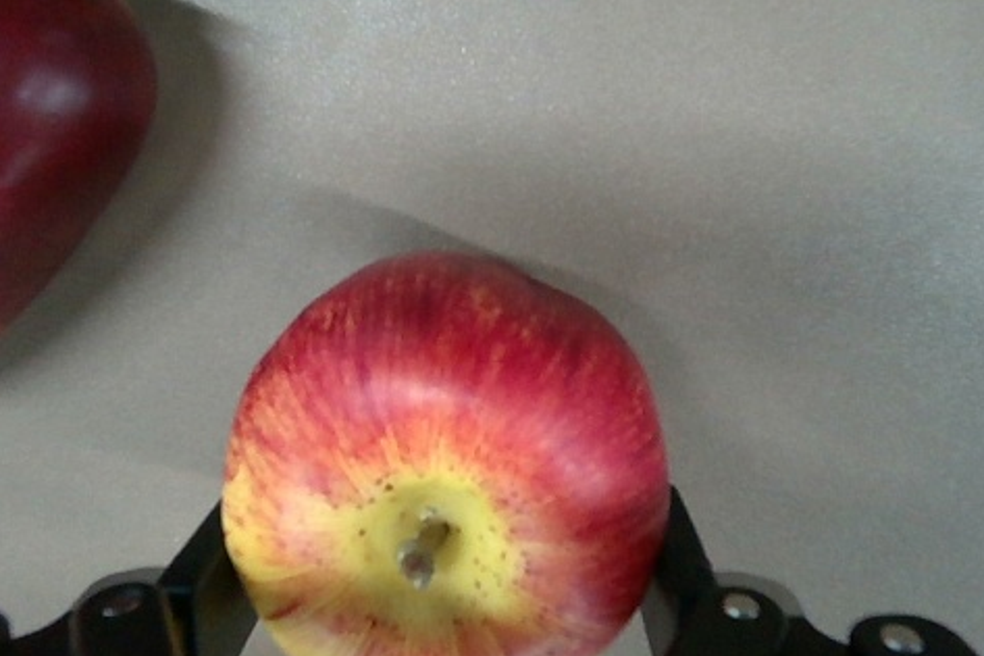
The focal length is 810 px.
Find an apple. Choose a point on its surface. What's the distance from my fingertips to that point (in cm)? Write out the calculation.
Where the fingertips would meet: at (453, 545), depth ≈ 16.4 cm
Apple: at (444, 502), depth ≈ 11.5 cm
Ahead = object depth − fingertip depth = 11.5 − 16.4 = -4.9 cm
Right of the fingertips ≈ 0.2 cm
Down from the fingertips ≈ -2.5 cm
Distance = √(ahead² + right² + down²) = √((-4.9)² + 0.2² + (-2.5)²) = 5.5 cm
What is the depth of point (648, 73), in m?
0.167
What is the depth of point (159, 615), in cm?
11.0
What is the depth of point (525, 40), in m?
0.168
